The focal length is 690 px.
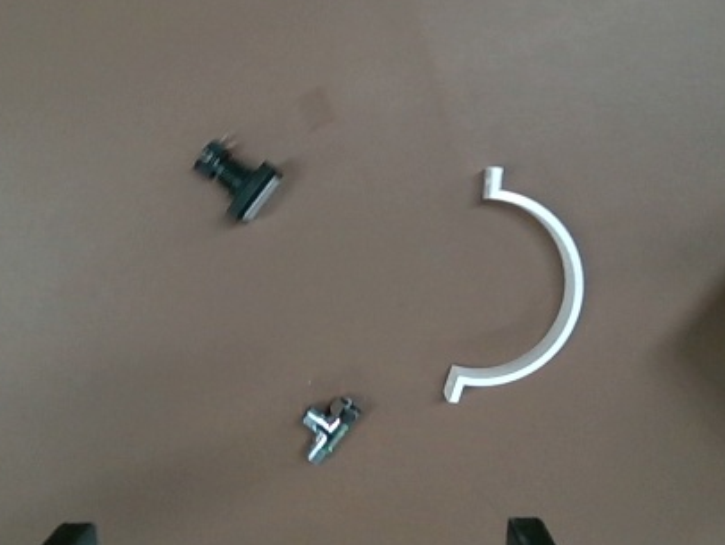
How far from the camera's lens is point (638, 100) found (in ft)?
1.856

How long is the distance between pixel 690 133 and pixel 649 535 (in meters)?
0.347

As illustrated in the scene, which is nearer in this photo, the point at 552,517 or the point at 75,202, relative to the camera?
the point at 75,202

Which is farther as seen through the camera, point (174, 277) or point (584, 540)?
point (584, 540)

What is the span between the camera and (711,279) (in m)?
0.586

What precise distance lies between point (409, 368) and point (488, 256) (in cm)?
11.4

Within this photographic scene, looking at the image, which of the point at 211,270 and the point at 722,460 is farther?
the point at 722,460

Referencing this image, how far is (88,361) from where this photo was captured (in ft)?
1.852

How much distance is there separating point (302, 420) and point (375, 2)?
1.128 feet

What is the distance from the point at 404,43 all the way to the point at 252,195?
17.1 cm

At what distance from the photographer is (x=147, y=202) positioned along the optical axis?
1.814ft

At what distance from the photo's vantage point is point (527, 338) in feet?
1.910

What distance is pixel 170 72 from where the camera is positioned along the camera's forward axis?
54.3 cm

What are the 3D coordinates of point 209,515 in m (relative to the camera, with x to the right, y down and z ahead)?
(-0.130, 0.207, 0.584)

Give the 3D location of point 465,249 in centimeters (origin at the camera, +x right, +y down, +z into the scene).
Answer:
(8.4, -1.9, 57.1)

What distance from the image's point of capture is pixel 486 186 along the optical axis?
557mm

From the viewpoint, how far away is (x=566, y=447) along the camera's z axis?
59.4 cm

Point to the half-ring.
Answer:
[572, 288]
